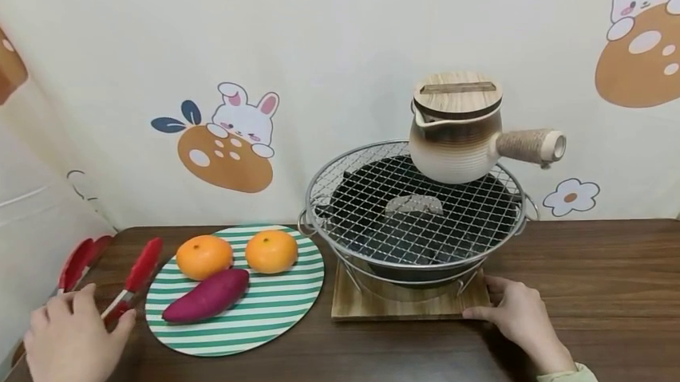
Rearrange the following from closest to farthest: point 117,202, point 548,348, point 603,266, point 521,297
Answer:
point 548,348 < point 521,297 < point 603,266 < point 117,202

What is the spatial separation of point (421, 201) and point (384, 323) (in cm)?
19.2

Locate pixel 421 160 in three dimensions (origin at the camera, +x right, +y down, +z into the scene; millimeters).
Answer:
(99, -41, 444)

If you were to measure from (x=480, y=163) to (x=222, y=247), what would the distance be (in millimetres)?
399

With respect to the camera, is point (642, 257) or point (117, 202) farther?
point (117, 202)

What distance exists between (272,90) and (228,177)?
0.554ft

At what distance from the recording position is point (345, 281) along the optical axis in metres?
0.517

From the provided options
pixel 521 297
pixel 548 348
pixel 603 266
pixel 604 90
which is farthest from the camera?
pixel 603 266

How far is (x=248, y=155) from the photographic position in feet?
1.798

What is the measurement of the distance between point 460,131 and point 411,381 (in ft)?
1.103

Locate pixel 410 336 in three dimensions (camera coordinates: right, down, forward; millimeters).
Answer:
(91, 214, 467)

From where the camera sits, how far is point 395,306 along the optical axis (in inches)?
18.80

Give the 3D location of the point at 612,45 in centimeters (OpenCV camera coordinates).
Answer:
(31.9, -19.2, 41.0)

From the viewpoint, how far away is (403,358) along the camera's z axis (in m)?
0.444

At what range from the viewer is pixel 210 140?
545 mm

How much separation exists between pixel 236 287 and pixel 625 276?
57.2cm

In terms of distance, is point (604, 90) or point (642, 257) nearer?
point (604, 90)

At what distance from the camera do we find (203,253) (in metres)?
0.561

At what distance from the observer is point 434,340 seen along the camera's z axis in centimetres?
45.8

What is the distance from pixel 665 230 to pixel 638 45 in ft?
1.209

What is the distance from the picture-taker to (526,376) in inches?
15.95

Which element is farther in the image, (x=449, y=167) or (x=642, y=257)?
(x=642, y=257)

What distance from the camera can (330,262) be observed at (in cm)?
57.4
